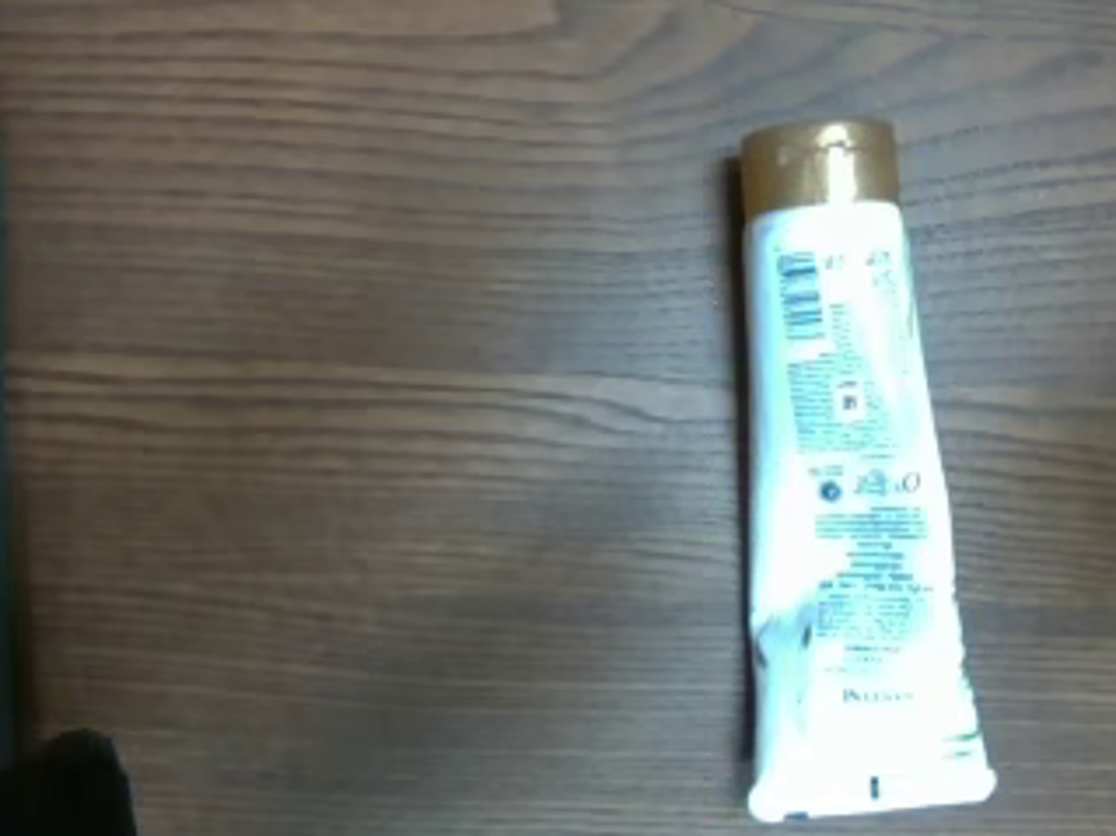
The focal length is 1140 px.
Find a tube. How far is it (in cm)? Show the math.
Location: (869, 736)
Endpoints: (807, 123), (874, 809)
Apparent size = √((874 − 807)² + (809 − 123)²) = 689 px
Real size ≈ 20.7 cm
Depth = focal length × real size / apparent size = 1140 × 20.7 / 689 = 34.2 cm
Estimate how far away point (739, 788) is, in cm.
36.7
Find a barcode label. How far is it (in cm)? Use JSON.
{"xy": [799, 271], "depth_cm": 33.0}
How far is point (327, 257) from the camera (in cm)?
35.6
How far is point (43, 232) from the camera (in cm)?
34.5
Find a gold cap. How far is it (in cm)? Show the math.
Location: (823, 162)
Endpoints: (743, 174), (892, 156)
Apparent size = √((892 − 743)² + (174 − 156)²) = 150 px
Real size ≈ 4.5 cm
Depth = focal length × real size / apparent size = 1140 × 4.5 / 150 = 34.2 cm
